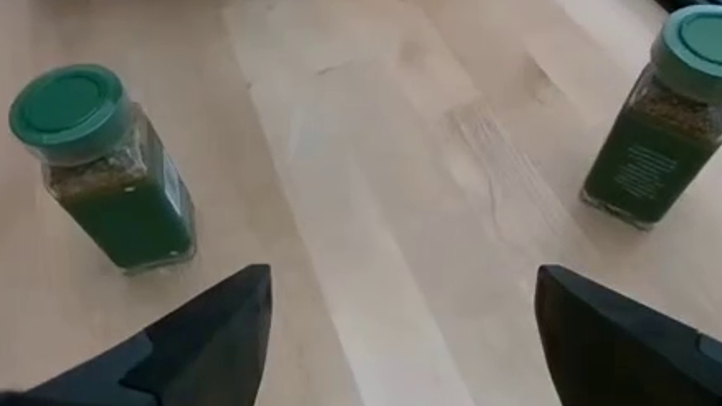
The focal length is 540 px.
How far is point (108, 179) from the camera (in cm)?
22.2
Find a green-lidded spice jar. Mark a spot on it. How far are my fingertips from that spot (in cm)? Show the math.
Where the fingertips would meet: pixel (404, 284), depth ≈ 10.9 cm
Green-lidded spice jar: pixel (719, 55), depth ≈ 20.5 cm
Forward = object depth - fingertip depth = 20.5 - 10.9 = 9.6 cm
Right of the fingertips ≈ 13.1 cm
Down from the fingertips ≈ -7.2 cm
Distance = √(forward² + right² + down²) = √(9.6² + 13.1² + (-7.2)²) = 17.8 cm
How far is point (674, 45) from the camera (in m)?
0.208
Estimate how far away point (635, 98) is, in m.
0.234
